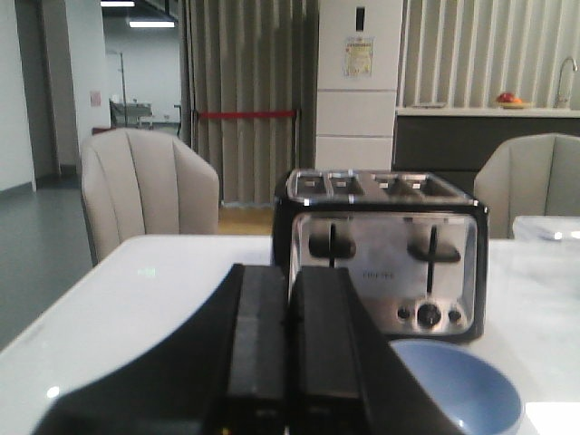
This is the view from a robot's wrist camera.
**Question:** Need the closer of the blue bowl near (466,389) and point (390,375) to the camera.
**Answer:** Point (390,375) is closer to the camera.

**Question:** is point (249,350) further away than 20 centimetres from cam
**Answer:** no

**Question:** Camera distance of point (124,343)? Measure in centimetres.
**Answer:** The camera is 54.1 centimetres from point (124,343).

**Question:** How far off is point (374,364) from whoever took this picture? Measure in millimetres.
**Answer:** The camera is 78 millimetres from point (374,364).

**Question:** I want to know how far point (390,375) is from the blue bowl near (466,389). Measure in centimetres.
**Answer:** I get 41.3 centimetres.

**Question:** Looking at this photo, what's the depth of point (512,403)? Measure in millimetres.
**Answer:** 375 millimetres, roughly.

